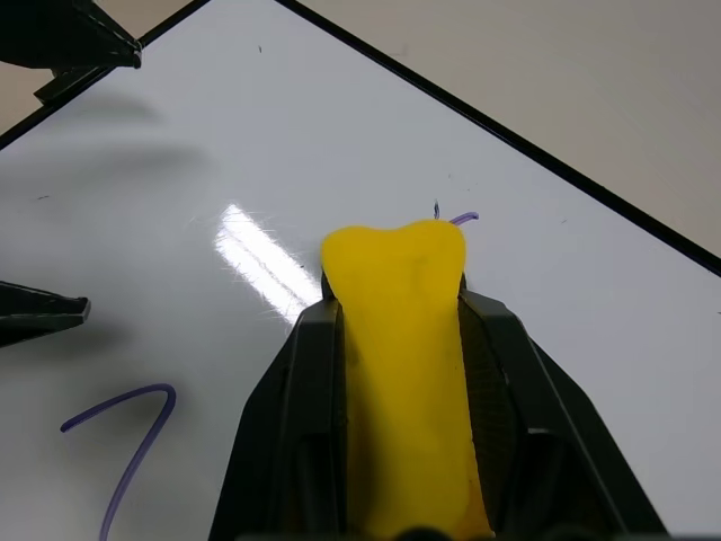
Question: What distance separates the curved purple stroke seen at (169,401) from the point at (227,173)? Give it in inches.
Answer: 2.7

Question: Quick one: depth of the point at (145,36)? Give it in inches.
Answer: 6.1

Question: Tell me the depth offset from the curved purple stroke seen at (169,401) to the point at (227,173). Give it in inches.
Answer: 1.0

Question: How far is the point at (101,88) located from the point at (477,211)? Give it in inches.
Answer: 5.1

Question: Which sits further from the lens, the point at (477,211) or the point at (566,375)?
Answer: point at (477,211)

